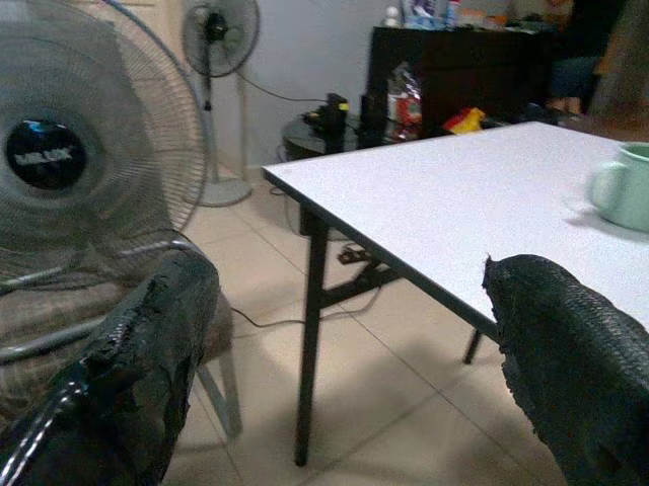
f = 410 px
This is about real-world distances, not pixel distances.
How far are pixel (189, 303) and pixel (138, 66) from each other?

629 millimetres

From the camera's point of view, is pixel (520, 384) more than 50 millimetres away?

Yes

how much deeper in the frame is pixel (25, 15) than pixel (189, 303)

443 millimetres

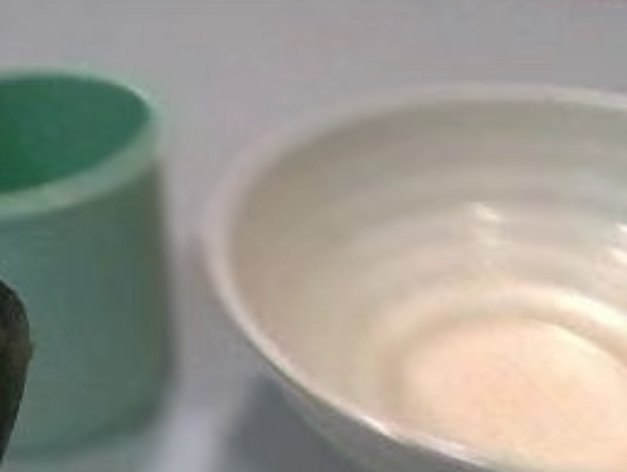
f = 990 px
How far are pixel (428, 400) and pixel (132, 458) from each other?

85 millimetres

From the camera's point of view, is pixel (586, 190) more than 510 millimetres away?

No

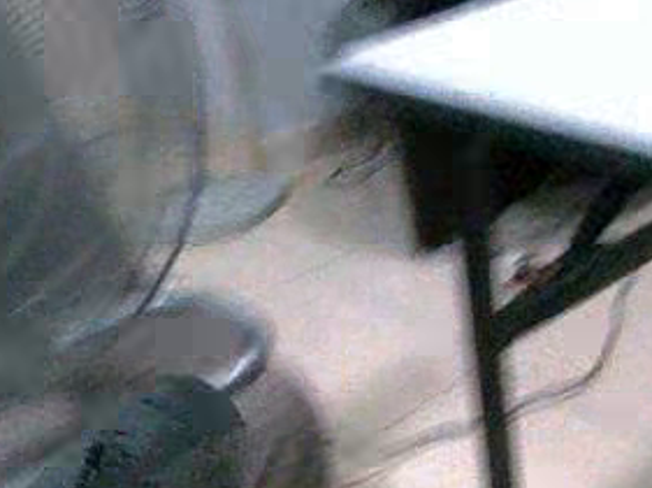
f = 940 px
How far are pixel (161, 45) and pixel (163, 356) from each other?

295 millimetres

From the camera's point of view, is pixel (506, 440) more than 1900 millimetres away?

No

